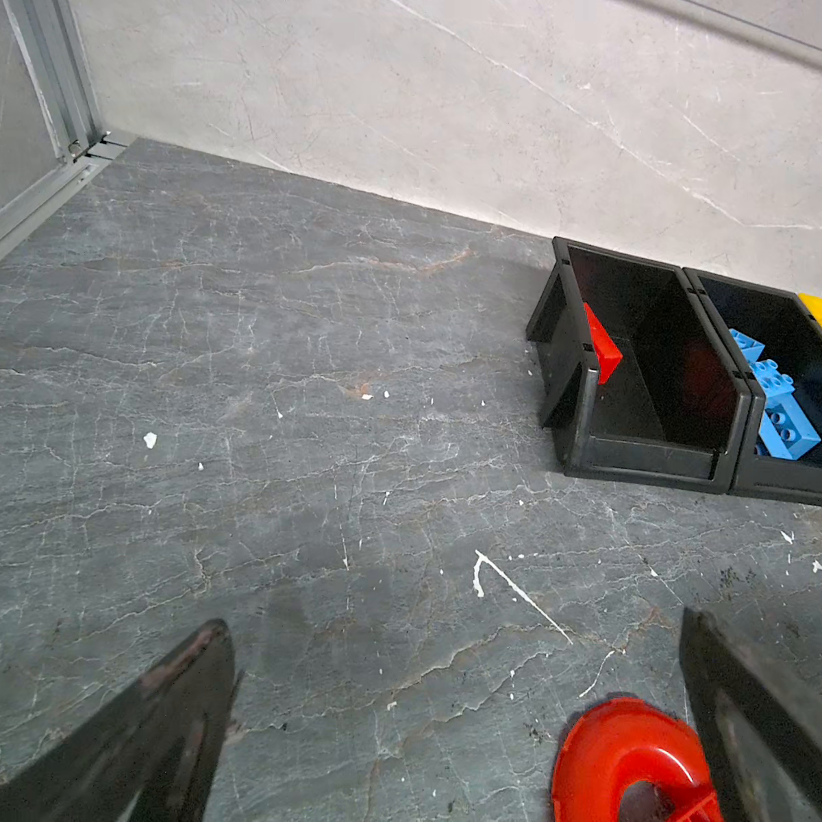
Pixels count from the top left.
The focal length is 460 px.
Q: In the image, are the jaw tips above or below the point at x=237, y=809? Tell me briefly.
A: In the image, the jaw tips are above the point at x=237, y=809.
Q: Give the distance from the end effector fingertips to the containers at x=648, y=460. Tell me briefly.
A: Distance from the fingertips to the containers at x=648, y=460: 24.4 cm.
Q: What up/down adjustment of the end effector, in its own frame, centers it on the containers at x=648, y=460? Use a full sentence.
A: It's 8.8 cm down.
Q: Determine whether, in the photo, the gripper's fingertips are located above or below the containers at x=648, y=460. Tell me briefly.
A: The gripper's fingertips appear below the containers at x=648, y=460 in the photo.
